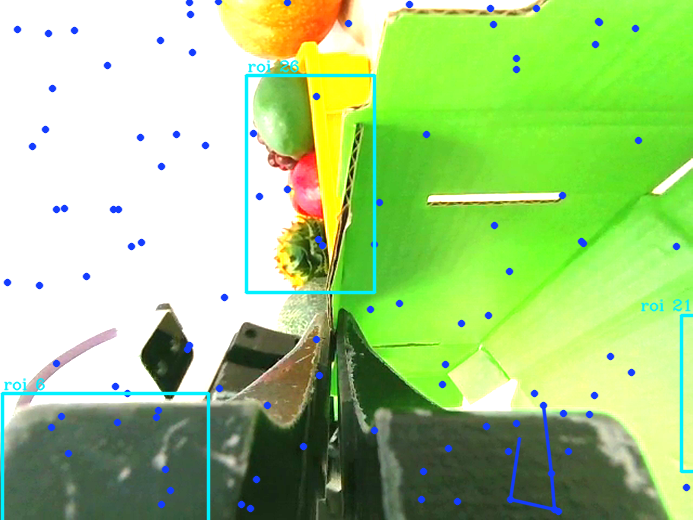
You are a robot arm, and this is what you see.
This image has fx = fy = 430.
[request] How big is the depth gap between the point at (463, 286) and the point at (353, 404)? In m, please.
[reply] 0.099 metres.
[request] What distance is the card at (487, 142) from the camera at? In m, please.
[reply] 0.111 metres.
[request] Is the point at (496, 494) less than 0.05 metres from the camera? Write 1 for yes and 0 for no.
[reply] 1
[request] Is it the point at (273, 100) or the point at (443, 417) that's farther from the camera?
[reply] The point at (273, 100).
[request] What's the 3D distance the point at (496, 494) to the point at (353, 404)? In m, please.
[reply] 0.046 metres.
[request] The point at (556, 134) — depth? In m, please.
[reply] 0.111 metres.
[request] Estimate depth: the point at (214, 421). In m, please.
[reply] 0.033 metres.
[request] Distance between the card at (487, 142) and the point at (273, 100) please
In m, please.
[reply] 0.313 metres.
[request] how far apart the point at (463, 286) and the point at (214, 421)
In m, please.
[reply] 0.152 metres.
